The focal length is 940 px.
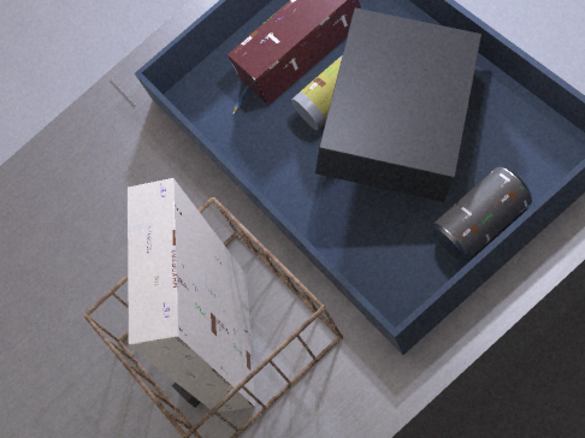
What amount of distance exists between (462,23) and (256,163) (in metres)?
0.359

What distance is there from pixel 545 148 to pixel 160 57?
0.591 m

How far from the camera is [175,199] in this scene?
1.073 metres

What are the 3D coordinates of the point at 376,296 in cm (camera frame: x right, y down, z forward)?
(11.3, 10.5, 127.3)

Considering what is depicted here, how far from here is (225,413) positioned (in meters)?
1.256

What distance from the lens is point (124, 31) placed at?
2.769 m

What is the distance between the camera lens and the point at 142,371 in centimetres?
130.6

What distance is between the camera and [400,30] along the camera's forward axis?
4.307 feet

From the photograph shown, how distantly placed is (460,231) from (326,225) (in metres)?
0.208

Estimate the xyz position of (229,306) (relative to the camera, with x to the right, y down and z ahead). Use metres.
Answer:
(-0.082, 0.114, 1.215)

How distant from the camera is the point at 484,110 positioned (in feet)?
4.453

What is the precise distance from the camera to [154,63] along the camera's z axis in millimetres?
1457

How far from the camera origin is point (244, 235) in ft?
4.237

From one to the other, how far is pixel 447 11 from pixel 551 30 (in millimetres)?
1121

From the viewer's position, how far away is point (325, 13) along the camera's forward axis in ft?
4.638

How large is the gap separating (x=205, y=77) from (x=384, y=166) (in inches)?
16.10

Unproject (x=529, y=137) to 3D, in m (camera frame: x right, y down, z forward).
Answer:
(0.327, -0.112, 1.321)

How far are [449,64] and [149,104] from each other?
0.497 m
